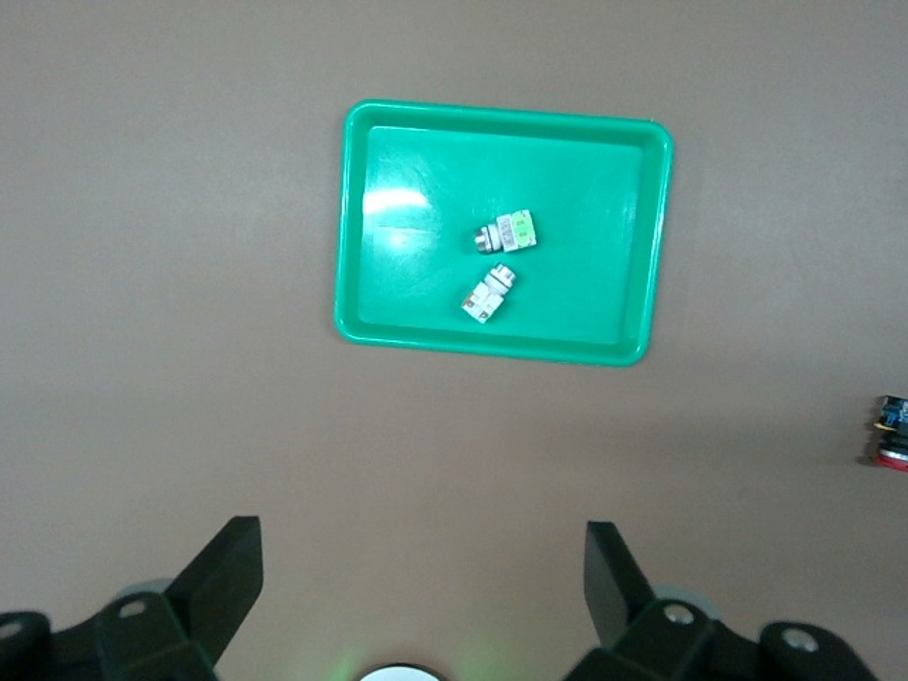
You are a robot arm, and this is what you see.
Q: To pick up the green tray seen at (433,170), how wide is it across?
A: Approx. 33 centimeters.
